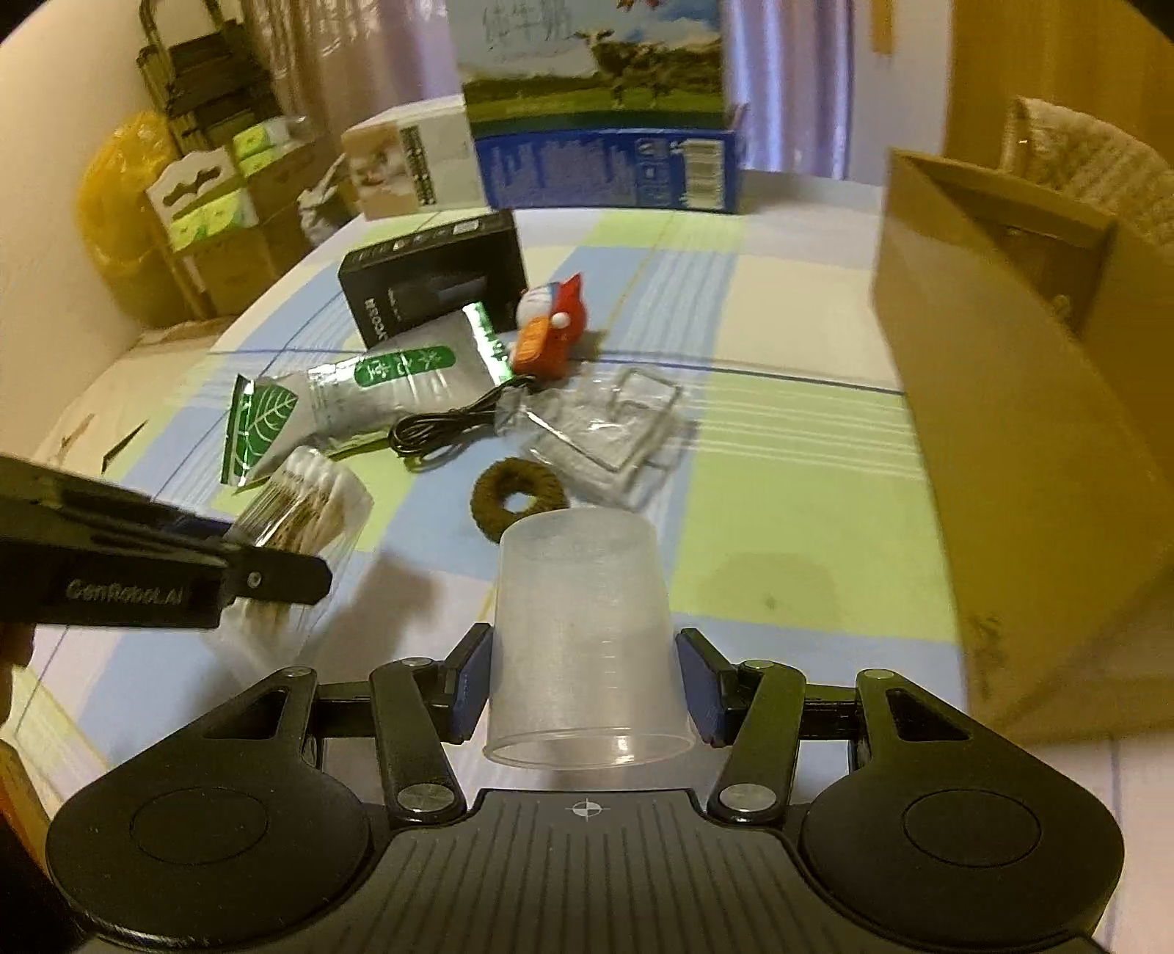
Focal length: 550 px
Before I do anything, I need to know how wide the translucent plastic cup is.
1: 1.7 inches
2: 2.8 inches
1: 1.7 inches
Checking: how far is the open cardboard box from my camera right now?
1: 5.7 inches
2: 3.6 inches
1: 5.7 inches
